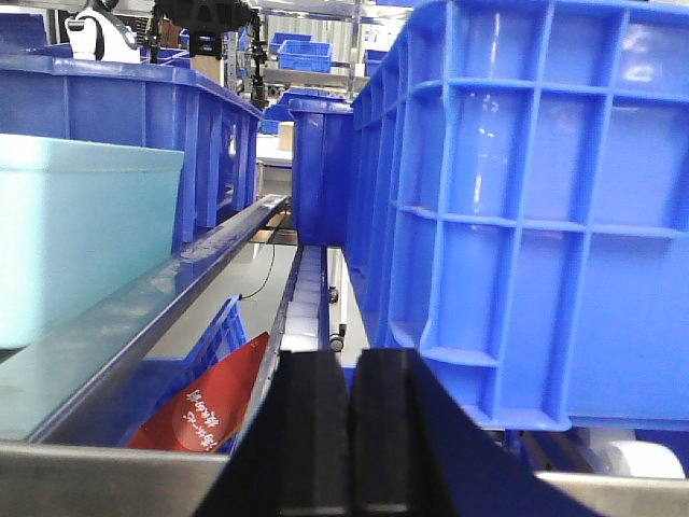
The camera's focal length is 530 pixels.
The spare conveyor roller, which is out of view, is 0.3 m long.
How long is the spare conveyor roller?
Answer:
The spare conveyor roller is 0.3 m long.
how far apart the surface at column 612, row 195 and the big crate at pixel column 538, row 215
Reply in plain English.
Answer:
Straight-line distance, the surface at column 612, row 195 to the big crate at pixel column 538, row 215: 1.2 inches.
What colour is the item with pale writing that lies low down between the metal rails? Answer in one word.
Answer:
Red
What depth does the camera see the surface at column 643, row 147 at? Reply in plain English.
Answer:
The surface at column 643, row 147 has a depth from the camera of 7.9 inches.
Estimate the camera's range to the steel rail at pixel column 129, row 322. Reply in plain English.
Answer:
Along the camera's viewing axis, the steel rail at pixel column 129, row 322 is 11.6 inches out.
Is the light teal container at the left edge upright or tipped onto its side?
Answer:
The light teal container is upright.
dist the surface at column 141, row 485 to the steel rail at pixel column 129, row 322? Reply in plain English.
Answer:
The steel rail at pixel column 129, row 322 lies at a distance from the surface at column 141, row 485 of about 5.1 inches.
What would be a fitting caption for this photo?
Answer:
Blue plastic bins and a pale teal container stand around metal rails in a work area, seen from a gripper's camera.
